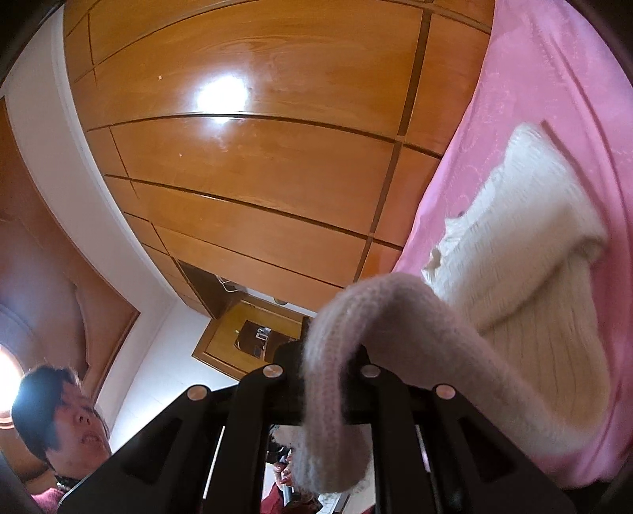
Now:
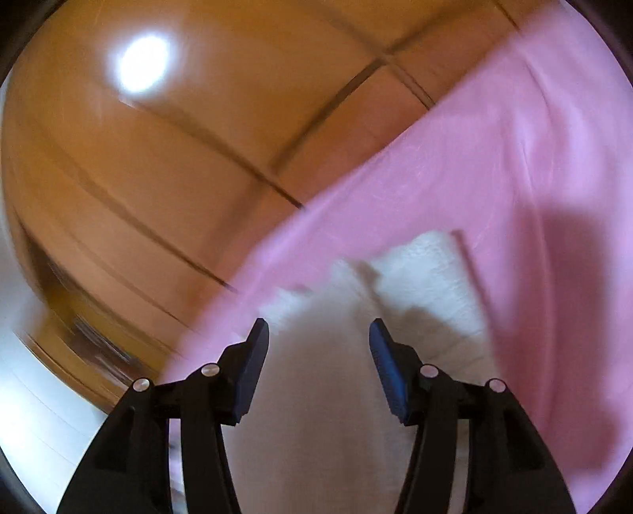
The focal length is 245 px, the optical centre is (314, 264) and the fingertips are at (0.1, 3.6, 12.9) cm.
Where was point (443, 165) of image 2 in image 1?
[518, 79]
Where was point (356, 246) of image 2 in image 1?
[488, 164]
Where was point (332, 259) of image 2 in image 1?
[475, 181]
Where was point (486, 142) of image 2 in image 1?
[533, 48]
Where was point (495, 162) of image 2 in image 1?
[544, 62]
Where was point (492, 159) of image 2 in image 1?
[541, 61]
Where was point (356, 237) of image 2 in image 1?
[485, 157]
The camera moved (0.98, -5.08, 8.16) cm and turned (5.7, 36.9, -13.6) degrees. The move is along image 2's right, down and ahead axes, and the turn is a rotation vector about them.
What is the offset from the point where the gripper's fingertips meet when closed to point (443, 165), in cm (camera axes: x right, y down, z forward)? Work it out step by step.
Match in image 1: (518, 79)
Lens distortion: too large to triangulate
Depth by eye: about 23.1 cm
Right of the camera: about 14.6 cm
Down from the camera: about -11.2 cm
Offset = (right, down, depth) - fingertips = (14.6, -11.2, 23.1) - (0.1, 3.6, 12.9) = (14.5, -14.8, 10.2) cm
Would closing now pinch that exact spot? no
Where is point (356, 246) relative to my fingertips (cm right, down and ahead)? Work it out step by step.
Match in image 1: (488, 164)
Lens distortion: too large to triangulate
Depth by eye: about 30.0 cm
Right of the camera = (x - centre x) * depth / focal length = (356 - 314) * 30.0 / 245 = 5.1 cm
Down from the camera = (y - centre y) * depth / focal length = (246 - 264) * 30.0 / 245 = -2.2 cm
Offset = (right, down, depth) - fingertips = (5.1, -2.2, 30.0) - (0.1, 3.6, 12.9) = (5.0, -5.8, 17.1) cm
Would closing now pinch that exact spot? no
